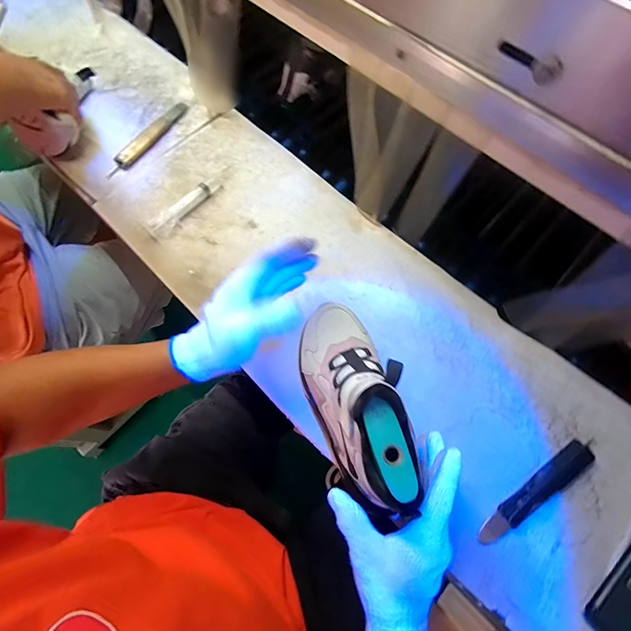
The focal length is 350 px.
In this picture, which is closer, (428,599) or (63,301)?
(428,599)

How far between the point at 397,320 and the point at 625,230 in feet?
0.830

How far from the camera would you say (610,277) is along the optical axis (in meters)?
0.345

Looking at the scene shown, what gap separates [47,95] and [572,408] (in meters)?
0.835

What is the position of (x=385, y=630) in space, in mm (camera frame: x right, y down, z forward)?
(64, 286, 320)

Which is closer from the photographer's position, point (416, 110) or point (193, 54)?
point (416, 110)

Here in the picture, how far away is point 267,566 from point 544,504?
0.337m

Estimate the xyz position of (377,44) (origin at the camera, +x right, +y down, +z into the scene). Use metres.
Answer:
(0.061, -0.269, 0.349)

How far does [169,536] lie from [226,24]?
66.1cm

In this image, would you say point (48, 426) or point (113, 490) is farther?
point (113, 490)

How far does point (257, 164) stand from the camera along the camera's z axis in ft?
1.938

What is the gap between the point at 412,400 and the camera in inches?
17.63

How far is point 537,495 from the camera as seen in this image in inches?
15.74

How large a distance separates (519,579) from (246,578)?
298mm

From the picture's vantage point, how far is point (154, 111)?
0.648 m

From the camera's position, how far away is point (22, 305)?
1.987ft

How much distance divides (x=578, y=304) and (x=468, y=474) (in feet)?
0.761

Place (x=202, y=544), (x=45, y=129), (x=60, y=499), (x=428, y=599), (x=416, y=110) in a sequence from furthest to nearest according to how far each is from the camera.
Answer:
(x=60, y=499) → (x=45, y=129) → (x=202, y=544) → (x=416, y=110) → (x=428, y=599)

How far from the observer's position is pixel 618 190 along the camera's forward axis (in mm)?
288

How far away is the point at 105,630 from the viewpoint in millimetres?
234

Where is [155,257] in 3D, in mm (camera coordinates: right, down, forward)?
(-238, -87, 525)

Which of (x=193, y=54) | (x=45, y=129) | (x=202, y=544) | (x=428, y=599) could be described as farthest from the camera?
(x=193, y=54)

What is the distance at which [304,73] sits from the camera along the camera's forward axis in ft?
2.078
